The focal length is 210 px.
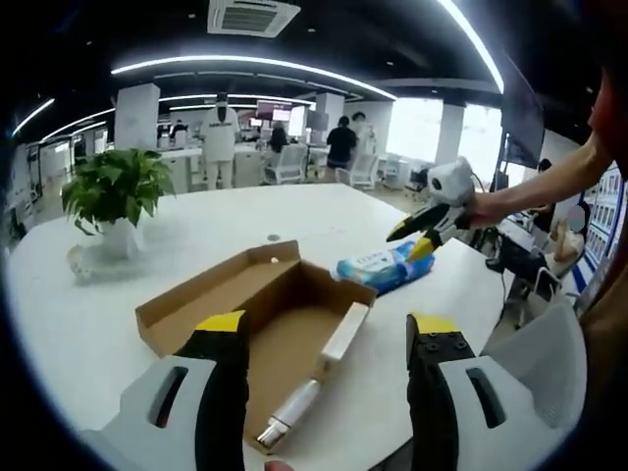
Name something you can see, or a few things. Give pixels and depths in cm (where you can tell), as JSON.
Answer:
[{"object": "potted plant", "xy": [110, 191]}, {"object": "ceiling air vent", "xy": [253, 15]}, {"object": "blue wipes pack", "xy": [381, 268], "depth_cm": 42.4}, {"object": "counter", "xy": [196, 231], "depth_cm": 59.0}]

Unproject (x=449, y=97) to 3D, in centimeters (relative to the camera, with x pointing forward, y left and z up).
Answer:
(378.6, -322.8, 328.3)

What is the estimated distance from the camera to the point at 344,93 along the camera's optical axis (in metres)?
5.886

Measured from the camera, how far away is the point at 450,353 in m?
0.063

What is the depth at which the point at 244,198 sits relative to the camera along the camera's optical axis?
912 mm

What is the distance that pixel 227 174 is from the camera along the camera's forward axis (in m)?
2.612

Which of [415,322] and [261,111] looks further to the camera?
[261,111]

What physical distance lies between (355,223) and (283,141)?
7.950 ft

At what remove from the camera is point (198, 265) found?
1.457 ft

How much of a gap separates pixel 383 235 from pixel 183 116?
7163mm

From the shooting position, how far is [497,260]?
57.9cm

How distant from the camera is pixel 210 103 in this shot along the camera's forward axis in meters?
5.070

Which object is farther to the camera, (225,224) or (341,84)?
(341,84)

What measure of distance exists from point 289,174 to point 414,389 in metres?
3.141

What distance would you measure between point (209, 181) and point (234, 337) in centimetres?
292.5

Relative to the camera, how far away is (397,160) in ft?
15.029

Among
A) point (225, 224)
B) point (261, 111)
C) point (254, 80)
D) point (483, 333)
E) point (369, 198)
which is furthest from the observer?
point (254, 80)

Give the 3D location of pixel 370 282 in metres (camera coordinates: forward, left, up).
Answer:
(0.407, -0.097, -0.112)
